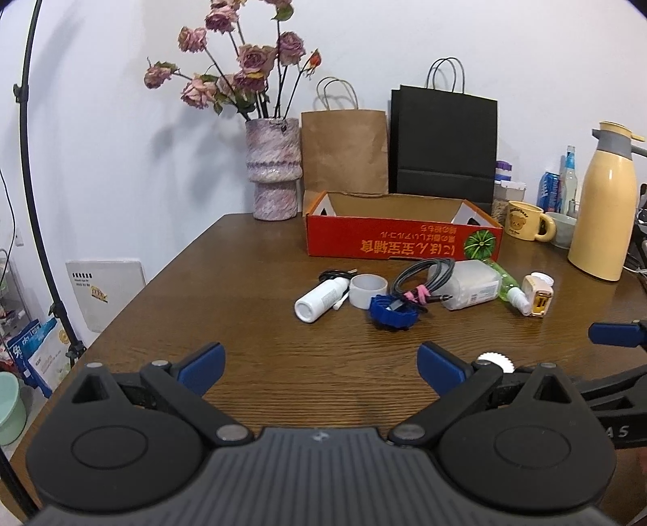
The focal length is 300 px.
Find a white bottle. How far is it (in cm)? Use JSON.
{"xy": [328, 293], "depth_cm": 34.2}
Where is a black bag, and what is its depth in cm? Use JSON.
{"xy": [443, 134], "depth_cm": 60.9}
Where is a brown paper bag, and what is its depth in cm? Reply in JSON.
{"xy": [344, 152], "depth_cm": 68.5}
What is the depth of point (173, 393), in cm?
7.2
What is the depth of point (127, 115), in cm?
69.2
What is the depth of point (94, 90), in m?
0.642
